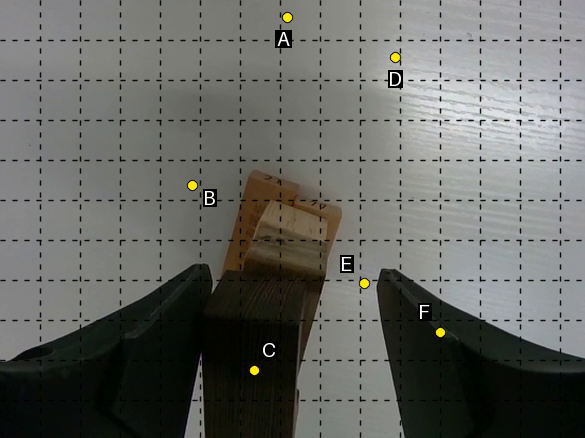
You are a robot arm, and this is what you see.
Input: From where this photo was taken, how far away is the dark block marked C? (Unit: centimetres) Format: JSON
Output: {"result_cm": 12.8}
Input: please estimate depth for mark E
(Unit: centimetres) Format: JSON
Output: {"result_cm": 22.8}
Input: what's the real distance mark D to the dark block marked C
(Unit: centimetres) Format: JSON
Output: {"result_cm": 14.7}
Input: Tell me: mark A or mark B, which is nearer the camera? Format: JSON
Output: {"result": "mark A"}
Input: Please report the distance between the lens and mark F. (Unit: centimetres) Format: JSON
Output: {"result_cm": 8.4}
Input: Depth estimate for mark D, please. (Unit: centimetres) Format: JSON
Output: {"result_cm": 18.8}
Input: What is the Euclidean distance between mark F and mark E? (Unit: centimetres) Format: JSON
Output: {"result_cm": 14.5}
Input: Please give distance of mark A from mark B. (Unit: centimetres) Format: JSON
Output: {"result_cm": 9.6}
